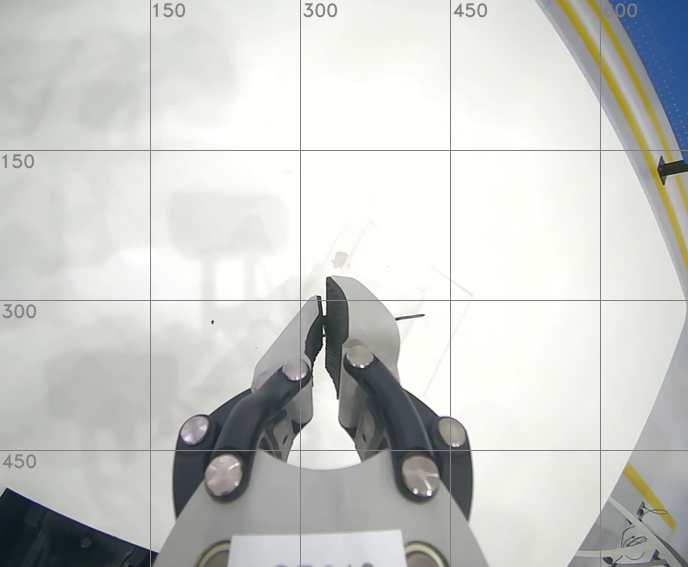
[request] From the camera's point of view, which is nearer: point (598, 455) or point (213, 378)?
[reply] Point (213, 378) is in front.
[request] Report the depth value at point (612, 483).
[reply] 14.5 inches from the camera.
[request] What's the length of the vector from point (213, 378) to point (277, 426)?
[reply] 4.8 inches
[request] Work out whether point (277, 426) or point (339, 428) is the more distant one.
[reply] Point (339, 428) sits farther back.
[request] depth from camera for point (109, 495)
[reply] I'd say 5.9 inches.
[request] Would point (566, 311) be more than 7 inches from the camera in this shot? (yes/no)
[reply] Yes
